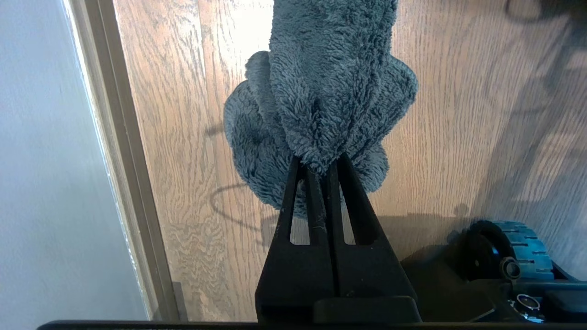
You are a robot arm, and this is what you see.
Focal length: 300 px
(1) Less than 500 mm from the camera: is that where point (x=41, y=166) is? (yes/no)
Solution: yes
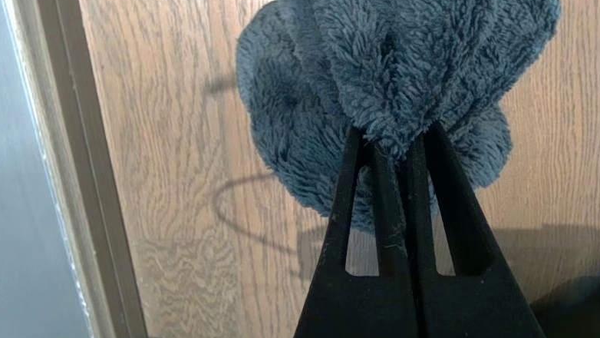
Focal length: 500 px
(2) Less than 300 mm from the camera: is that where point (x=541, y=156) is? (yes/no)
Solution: no
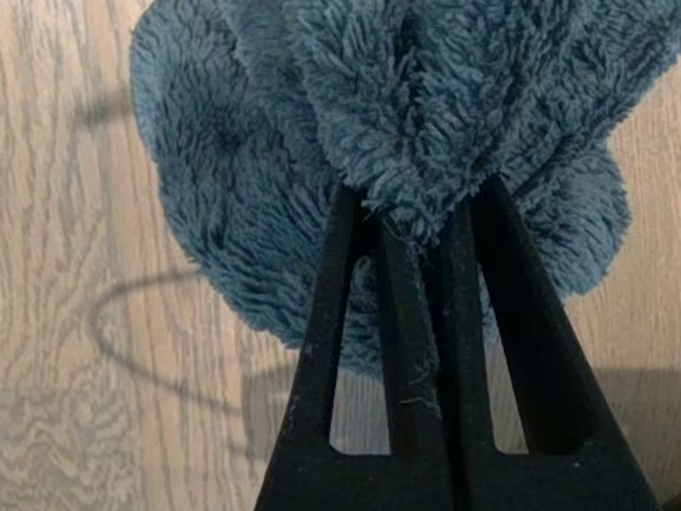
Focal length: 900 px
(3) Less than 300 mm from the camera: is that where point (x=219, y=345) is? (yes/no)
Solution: no
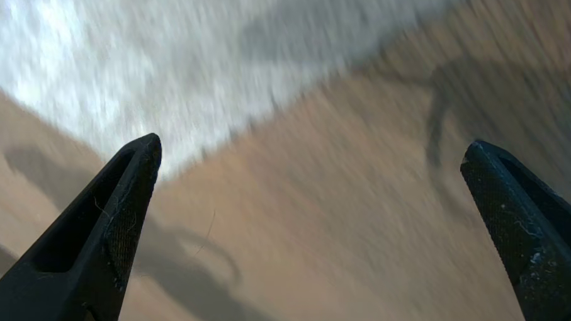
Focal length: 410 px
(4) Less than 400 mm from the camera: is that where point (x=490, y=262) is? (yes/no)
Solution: yes
